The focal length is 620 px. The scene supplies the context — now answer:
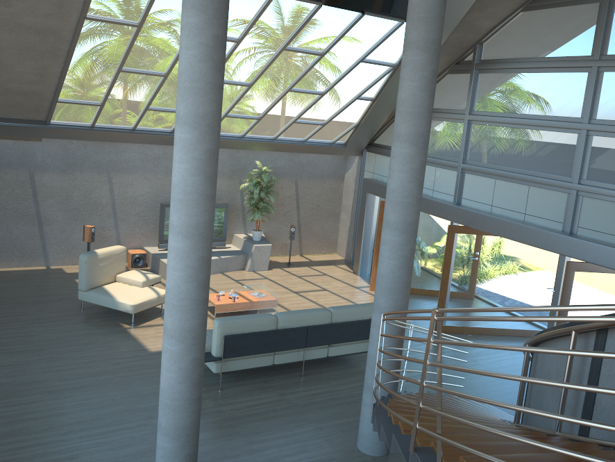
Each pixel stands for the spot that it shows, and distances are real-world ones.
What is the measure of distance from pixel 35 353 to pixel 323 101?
6771 millimetres

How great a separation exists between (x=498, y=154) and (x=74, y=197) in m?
8.47

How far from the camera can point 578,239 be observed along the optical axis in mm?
8680

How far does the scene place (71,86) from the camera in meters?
10.1

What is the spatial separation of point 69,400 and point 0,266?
6.08 metres

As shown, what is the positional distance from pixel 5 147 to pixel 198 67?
341 inches

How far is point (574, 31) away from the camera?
899 cm

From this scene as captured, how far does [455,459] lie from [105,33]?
7.82 meters

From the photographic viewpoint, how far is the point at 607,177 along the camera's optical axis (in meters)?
8.59

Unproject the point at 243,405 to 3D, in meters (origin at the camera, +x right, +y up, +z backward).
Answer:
(-0.80, -2.17, -7.76)

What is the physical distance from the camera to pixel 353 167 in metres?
15.6

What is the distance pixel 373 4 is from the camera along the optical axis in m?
9.06

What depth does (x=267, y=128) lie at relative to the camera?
1294 centimetres

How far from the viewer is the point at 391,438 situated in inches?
151

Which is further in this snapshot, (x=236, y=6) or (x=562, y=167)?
(x=562, y=167)

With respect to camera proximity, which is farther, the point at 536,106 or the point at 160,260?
the point at 160,260

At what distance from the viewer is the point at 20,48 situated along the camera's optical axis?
893 centimetres

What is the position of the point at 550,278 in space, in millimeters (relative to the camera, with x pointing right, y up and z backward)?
(4424, -871, -11112)

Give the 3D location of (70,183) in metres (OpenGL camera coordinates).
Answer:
(-4.87, 0.99, -12.77)

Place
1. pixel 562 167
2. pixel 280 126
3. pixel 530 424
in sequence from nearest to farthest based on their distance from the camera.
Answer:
pixel 530 424 < pixel 562 167 < pixel 280 126

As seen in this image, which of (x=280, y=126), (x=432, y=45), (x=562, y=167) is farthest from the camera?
(x=280, y=126)

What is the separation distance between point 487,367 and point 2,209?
31.3 ft

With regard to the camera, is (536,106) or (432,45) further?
(536,106)
